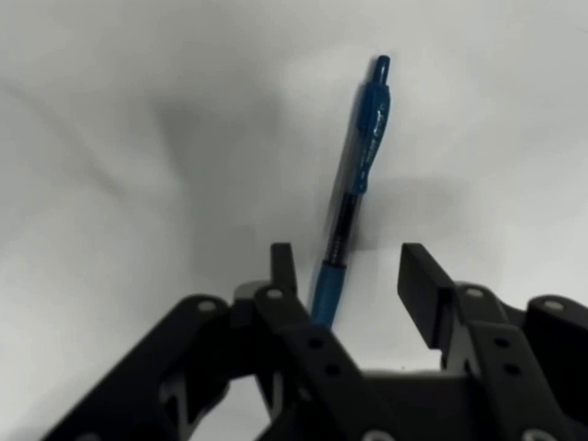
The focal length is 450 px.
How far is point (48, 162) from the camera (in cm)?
18.6
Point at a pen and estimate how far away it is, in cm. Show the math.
Position in the image: (353, 203)
Endpoints: (334, 186), (364, 193)
Size in the image = √((364 − 334)² + (193 − 186)²) = 31 px
True size ≈ 1.3 cm
Distance from the camera = focal length × true size / size in the image = 450 × 1.3 / 31 = 18.9 cm
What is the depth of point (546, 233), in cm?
19.6
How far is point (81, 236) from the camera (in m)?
0.194
